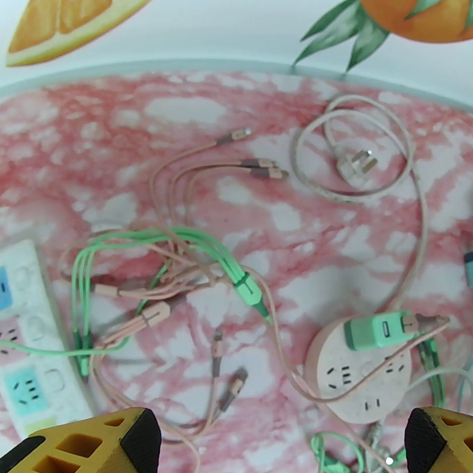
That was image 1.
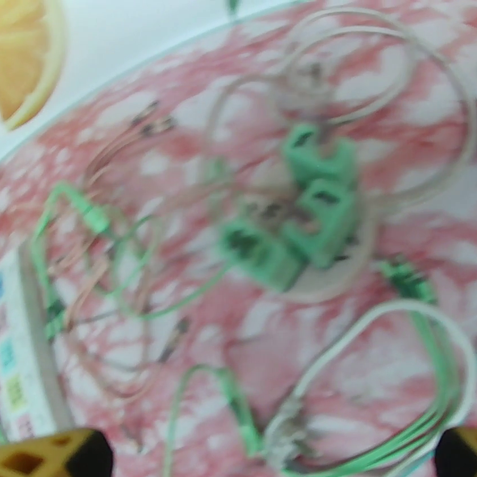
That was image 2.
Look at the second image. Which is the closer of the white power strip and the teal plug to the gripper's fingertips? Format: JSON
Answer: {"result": "teal plug"}
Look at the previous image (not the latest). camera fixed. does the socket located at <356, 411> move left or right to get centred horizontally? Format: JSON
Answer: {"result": "left"}
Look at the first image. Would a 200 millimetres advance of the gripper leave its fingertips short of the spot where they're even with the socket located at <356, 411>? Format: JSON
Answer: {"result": false}
